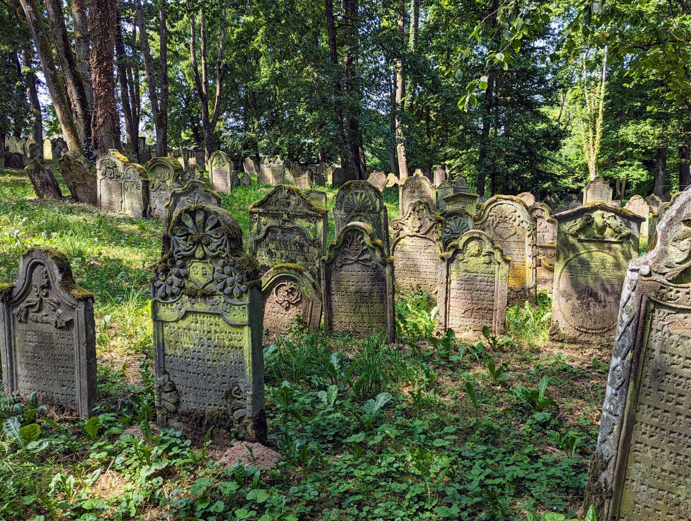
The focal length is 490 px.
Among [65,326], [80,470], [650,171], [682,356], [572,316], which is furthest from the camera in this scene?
[650,171]

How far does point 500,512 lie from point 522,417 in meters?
1.43

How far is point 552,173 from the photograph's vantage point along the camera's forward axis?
18905mm

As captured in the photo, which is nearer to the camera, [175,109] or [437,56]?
[437,56]

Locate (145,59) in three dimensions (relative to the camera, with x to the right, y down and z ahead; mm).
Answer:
(-6740, -6781, 16853)

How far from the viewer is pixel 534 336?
238 inches

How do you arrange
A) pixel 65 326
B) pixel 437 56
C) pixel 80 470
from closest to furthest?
pixel 80 470, pixel 65 326, pixel 437 56

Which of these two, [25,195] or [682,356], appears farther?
[25,195]

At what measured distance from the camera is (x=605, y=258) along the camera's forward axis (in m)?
5.82

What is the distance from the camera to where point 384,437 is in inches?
150

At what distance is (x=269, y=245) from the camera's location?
7.55 meters

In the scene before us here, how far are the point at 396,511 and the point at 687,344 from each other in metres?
1.91

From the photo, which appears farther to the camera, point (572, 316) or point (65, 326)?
point (572, 316)

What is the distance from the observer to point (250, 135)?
2588 cm

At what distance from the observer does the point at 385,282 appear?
19.6 feet

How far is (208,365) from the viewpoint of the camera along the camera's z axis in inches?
149

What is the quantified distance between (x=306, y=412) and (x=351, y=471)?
0.90 metres

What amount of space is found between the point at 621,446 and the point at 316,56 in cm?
1683

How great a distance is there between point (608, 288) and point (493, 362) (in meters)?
1.81

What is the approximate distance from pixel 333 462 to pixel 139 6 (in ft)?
56.9

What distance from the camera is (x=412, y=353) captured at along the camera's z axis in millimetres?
5519

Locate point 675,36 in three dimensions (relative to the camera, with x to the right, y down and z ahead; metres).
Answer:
(3.13, -2.12, 4.54)

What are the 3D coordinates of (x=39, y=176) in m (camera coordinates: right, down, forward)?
(-7.24, -1.99, 11.88)
